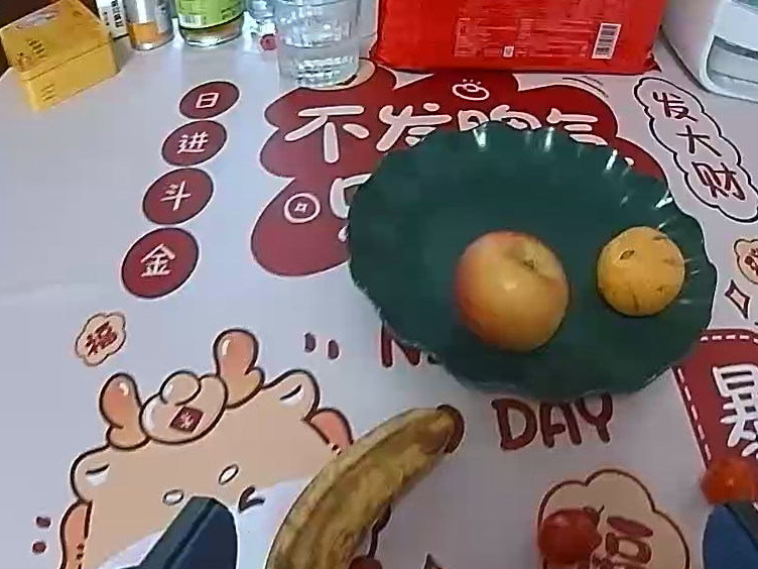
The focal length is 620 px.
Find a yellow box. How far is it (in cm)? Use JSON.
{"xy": [58, 52], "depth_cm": 45.6}
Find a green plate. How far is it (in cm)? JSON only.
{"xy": [426, 219], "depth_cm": 40.7}
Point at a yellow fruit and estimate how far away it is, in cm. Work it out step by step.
Position in the image: (640, 271)
Opposite edges: (608, 305), (672, 241)
Size in pixels = √((672 - 608)² + (305 - 241)²) = 91 px
True size ≈ 5.5 cm
Distance from the camera = focal length · true size / size in pixels = 620 · 5.5 / 91 = 37.5 cm
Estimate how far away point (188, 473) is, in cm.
29.3
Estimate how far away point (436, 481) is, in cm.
30.8
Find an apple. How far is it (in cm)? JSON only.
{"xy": [512, 290], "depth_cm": 31.5}
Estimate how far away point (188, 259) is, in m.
0.379
